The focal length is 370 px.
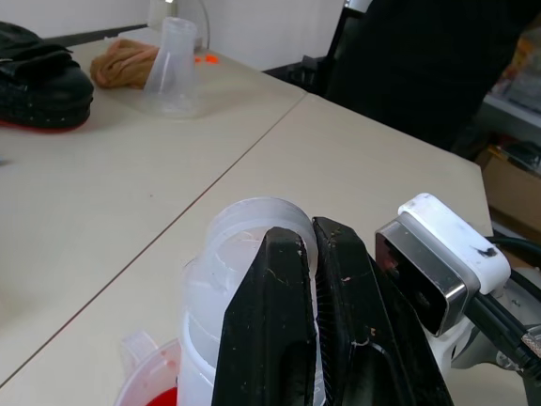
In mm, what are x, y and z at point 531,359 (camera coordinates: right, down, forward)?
(88, 53, 124)

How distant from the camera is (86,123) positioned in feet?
1.589

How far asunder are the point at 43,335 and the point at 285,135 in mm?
454

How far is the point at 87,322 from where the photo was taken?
287 millimetres

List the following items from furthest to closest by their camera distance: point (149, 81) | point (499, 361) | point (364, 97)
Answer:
point (364, 97)
point (149, 81)
point (499, 361)

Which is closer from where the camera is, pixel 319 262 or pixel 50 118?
pixel 319 262

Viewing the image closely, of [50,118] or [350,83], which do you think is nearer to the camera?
[50,118]

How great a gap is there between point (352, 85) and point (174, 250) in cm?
71.7

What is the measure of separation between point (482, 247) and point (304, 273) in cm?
9.1

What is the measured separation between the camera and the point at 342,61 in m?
0.928

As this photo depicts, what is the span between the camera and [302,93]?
820mm

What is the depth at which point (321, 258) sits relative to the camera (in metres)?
0.083

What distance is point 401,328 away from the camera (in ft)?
0.210

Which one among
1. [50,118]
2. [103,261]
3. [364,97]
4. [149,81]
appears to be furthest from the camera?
[364,97]

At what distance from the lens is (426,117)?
2.946 feet

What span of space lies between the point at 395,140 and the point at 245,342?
0.787m

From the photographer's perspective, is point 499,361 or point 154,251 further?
point 154,251

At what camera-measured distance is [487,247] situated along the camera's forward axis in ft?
0.427

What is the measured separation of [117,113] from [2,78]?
150mm

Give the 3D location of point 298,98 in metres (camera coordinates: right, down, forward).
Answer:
(0.059, -0.225, 0.792)

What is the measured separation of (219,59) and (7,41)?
0.457 meters

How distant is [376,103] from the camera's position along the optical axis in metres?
0.912

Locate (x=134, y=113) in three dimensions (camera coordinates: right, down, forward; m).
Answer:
(-0.198, -0.131, 0.538)
